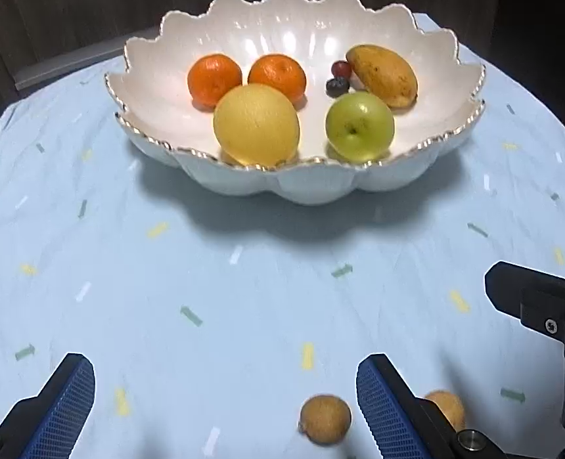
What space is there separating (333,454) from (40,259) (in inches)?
8.33

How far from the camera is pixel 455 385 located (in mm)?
182

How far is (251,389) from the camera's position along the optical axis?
183 mm

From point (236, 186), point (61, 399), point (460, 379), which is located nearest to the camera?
point (61, 399)

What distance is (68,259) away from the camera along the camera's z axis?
0.757 ft

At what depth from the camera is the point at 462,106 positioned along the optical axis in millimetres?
259

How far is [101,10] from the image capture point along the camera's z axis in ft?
1.76

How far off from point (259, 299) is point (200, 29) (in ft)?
0.88

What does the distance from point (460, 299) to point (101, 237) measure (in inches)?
8.81

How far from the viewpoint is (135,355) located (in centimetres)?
19.3

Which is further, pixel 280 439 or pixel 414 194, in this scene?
pixel 414 194

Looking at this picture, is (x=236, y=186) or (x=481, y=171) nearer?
(x=236, y=186)

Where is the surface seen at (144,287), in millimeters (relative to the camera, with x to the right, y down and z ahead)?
(-79, 33, 220)

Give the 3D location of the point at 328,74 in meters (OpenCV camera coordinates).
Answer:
(0.046, -0.144, 0.357)

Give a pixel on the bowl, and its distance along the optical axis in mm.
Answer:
[313, 181], 200 mm

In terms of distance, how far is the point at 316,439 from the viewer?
0.519ft

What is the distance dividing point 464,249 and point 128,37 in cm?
60.8

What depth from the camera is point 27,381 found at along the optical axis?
0.18 metres
